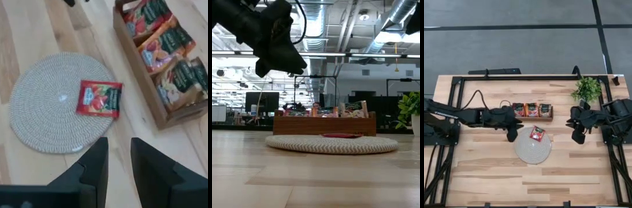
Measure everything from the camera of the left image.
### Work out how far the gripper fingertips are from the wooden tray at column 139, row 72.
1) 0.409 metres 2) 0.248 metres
2)

